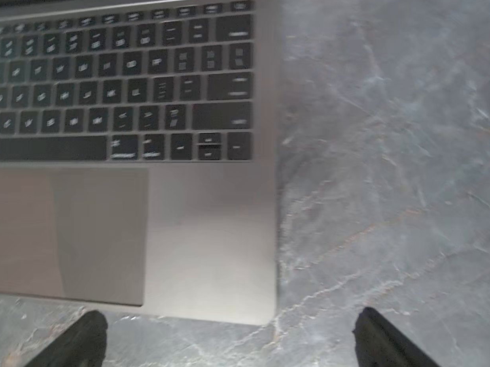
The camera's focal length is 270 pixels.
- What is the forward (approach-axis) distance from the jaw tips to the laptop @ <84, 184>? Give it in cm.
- 11.4 cm.
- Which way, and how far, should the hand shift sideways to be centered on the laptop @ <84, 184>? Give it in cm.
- 11.1 cm to the left.
